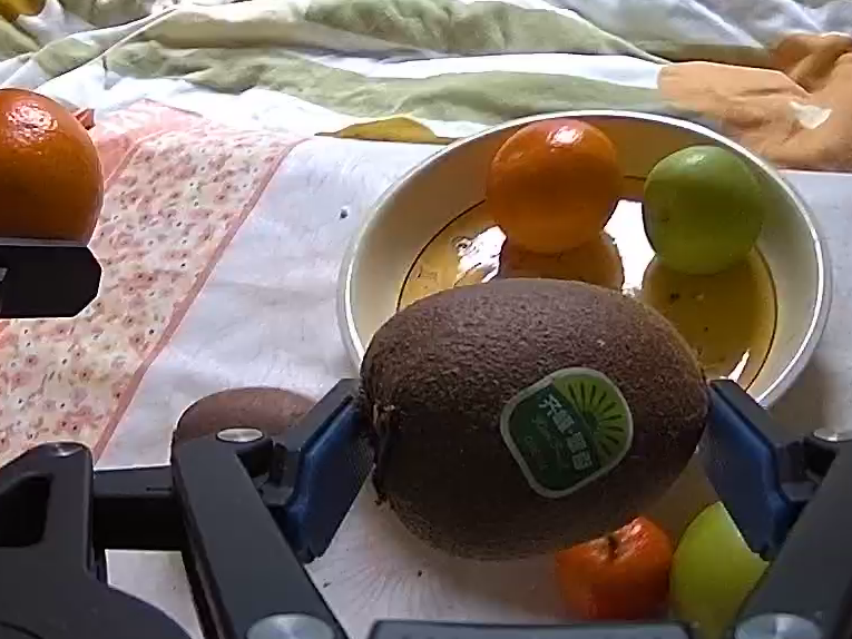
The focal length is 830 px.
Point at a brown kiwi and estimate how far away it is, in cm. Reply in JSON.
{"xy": [534, 414], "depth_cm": 11.2}
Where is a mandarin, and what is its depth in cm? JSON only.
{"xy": [615, 567], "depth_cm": 23.8}
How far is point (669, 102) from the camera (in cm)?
73.0
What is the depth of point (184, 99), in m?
0.890
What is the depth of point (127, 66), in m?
0.954
